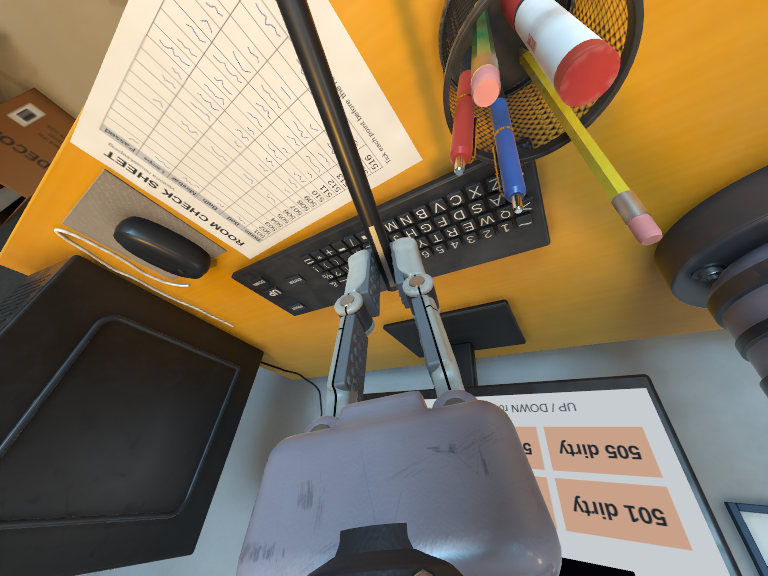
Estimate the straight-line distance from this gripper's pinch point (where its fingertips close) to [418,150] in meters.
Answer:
0.182

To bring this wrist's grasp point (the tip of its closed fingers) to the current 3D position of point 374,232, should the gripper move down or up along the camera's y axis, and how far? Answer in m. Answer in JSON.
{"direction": "up", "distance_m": 0.019}

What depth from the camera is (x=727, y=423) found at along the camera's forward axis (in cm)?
57.0

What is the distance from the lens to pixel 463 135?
12.4 centimetres

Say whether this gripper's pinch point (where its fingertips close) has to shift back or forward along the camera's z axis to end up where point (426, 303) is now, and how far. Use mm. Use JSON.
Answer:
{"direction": "back", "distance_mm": 35}

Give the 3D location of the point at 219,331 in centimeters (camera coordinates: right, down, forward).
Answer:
(-38.3, 10.1, 63.5)

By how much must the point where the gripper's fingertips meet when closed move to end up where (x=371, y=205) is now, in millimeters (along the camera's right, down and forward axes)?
(-7, -31, -7)

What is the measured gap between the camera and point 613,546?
1.002ft

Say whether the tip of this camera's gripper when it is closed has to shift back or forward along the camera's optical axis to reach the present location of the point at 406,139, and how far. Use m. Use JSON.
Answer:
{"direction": "forward", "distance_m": 0.121}

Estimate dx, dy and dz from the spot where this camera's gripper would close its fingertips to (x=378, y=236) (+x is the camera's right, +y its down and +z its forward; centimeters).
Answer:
(-0.4, -1.8, -0.1)

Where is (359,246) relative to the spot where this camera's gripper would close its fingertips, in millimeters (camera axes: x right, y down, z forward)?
(-32, -46, 216)

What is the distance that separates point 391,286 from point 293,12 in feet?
0.356

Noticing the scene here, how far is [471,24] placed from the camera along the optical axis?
11.4cm

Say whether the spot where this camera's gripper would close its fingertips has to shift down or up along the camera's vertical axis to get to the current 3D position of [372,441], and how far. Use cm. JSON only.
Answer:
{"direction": "down", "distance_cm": 3.7}

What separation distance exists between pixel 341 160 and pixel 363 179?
0.011 meters

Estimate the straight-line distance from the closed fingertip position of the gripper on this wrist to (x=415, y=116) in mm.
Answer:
178

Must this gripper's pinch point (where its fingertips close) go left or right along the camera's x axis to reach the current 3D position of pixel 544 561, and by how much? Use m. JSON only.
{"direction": "right", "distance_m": 0.021}

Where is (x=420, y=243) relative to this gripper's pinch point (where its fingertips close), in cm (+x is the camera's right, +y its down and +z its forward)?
(4.3, -4.7, 19.9)

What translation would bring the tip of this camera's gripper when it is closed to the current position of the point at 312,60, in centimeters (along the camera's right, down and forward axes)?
(-2.6, -7.2, -3.5)
